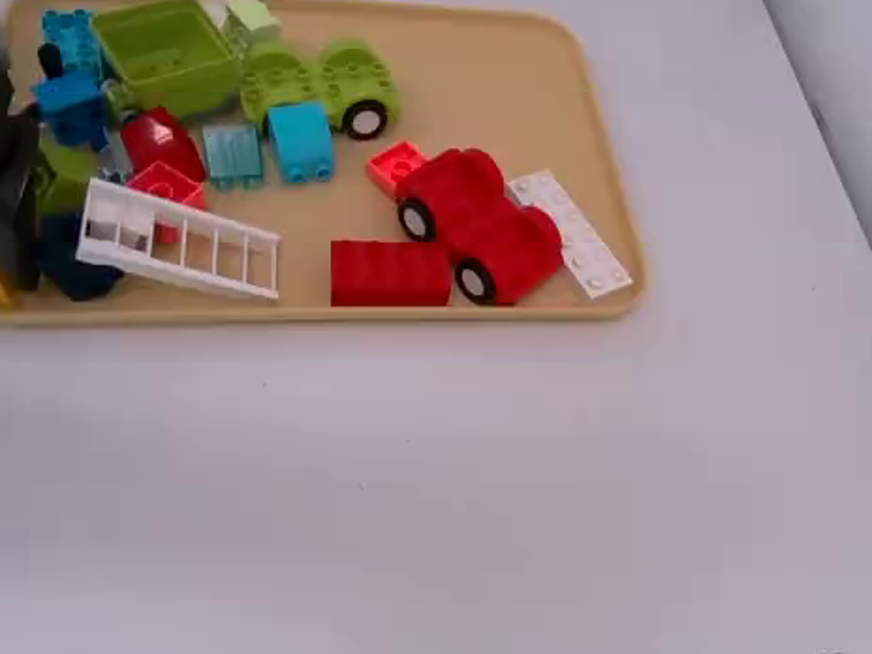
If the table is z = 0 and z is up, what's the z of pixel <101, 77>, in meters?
0.026 meters
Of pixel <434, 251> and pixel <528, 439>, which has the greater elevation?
Pixel <434, 251>
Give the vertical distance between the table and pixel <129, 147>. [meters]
0.026 meters
